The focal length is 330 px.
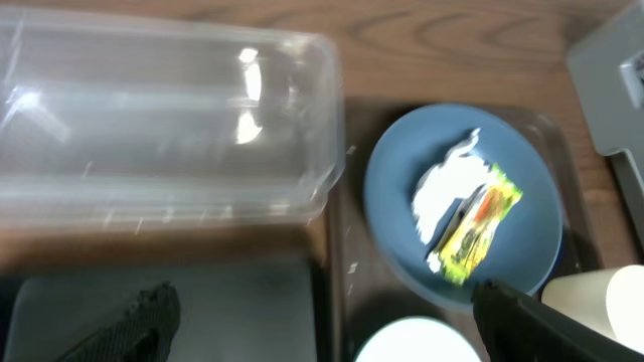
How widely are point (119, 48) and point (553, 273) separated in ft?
1.584

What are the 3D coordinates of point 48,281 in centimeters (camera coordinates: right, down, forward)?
(-23.4, 8.4, 27.4)

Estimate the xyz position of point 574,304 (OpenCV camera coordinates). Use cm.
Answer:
(22.9, 11.2, 29.6)

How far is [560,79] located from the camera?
44.9 centimetres

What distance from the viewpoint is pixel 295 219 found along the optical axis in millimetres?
328

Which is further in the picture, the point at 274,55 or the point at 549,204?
the point at 549,204

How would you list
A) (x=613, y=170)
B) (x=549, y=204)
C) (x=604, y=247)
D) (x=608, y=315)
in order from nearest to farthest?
(x=608, y=315)
(x=549, y=204)
(x=604, y=247)
(x=613, y=170)

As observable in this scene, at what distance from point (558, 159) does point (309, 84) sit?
1.061 feet

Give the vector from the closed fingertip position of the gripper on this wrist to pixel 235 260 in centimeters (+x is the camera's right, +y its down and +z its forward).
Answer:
(-8.2, 4.0, 21.0)

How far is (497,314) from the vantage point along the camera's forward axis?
8.4 cm

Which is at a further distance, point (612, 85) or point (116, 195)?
point (612, 85)

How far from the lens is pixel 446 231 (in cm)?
33.8

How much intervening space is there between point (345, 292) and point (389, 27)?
0.334 metres

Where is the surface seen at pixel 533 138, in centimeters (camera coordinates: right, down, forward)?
(26.3, -5.5, 40.8)

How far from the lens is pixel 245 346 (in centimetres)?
28.5

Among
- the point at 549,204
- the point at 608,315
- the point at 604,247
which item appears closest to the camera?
the point at 608,315

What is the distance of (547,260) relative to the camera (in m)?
0.304

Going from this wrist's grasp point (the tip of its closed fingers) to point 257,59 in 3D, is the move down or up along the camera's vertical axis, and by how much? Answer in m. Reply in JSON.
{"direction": "up", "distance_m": 0.144}

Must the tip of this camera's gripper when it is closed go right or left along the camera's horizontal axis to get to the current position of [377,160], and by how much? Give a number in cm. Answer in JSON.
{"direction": "right", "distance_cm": 5.3}

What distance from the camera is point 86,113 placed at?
1.054 ft

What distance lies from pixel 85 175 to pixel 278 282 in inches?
8.19

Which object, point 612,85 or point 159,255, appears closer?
point 159,255

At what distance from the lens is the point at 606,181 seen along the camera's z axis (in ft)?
1.341

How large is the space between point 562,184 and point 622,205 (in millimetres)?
85

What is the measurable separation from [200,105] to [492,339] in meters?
0.333

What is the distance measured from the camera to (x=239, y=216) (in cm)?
32.0

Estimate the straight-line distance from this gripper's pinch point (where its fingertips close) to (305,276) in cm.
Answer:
22.4
